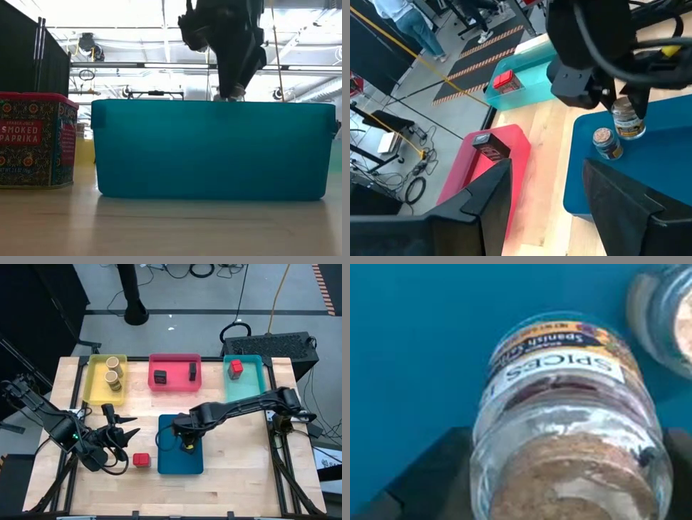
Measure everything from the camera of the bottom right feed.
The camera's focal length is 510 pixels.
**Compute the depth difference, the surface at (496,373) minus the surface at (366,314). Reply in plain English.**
I'd say -100 mm.

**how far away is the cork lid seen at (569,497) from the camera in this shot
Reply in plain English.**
The cork lid seen at (569,497) sits about 87 mm away.

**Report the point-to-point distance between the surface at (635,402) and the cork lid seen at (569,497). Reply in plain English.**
Just about 24 mm.

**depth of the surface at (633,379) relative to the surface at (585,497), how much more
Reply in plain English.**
22 mm.

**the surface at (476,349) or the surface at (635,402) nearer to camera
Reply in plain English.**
The surface at (635,402).

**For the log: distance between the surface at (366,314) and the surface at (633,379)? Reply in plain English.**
Straight line: 140 mm.

